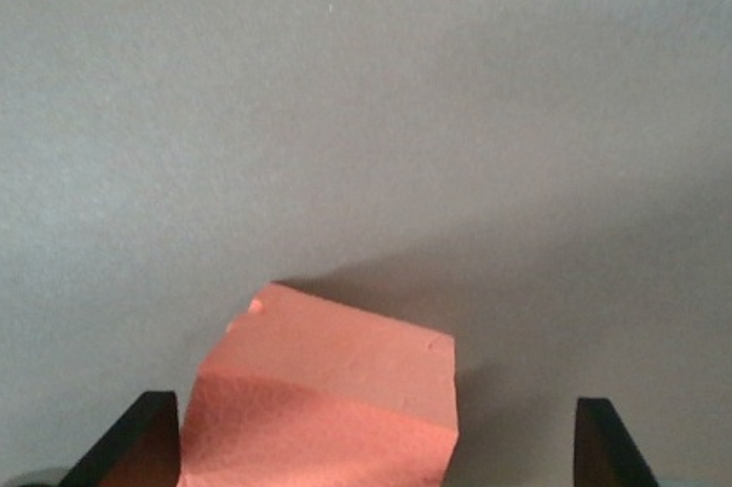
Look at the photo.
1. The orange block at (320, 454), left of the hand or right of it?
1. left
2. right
1.
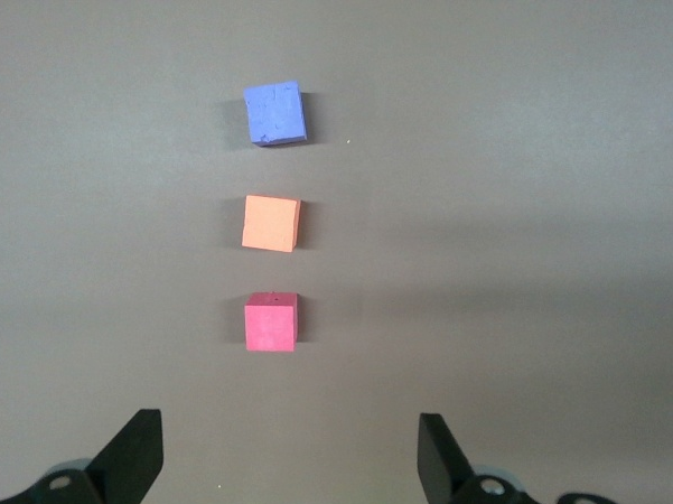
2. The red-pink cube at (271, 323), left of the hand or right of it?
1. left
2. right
1.
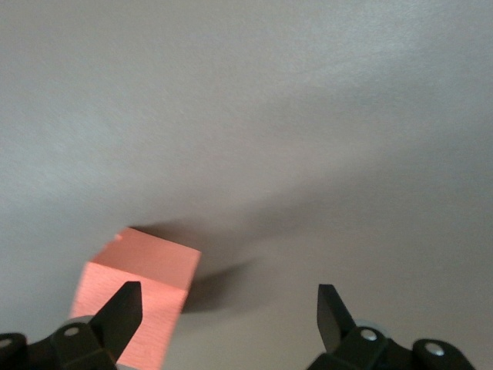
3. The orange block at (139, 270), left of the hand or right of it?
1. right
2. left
2.
